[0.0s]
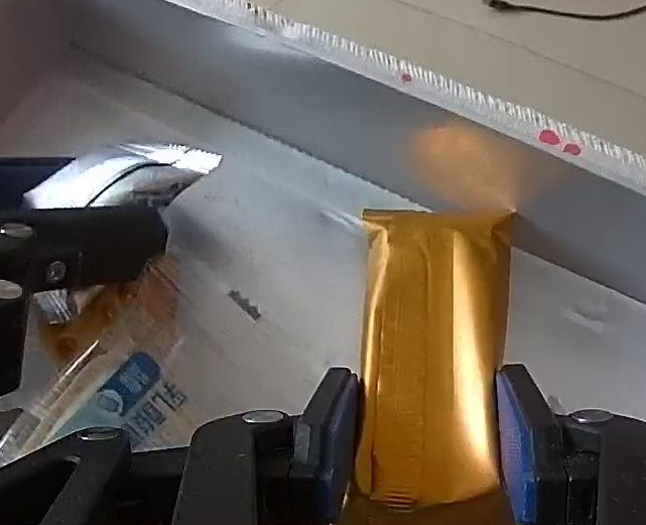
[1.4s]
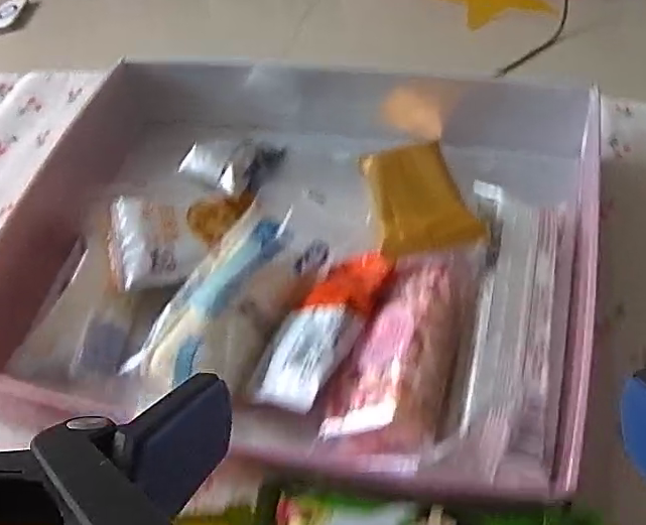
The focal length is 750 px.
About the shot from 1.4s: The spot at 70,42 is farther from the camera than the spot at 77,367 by 859 millimeters.
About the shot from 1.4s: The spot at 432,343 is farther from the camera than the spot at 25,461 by 177 millimeters.
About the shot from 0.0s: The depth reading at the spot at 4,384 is 119 millimeters.
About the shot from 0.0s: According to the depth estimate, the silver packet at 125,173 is 185 millimeters from the camera.
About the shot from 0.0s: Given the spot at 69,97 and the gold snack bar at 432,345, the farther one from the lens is the spot at 69,97.
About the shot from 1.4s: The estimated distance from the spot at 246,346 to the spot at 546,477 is 126 millimeters.
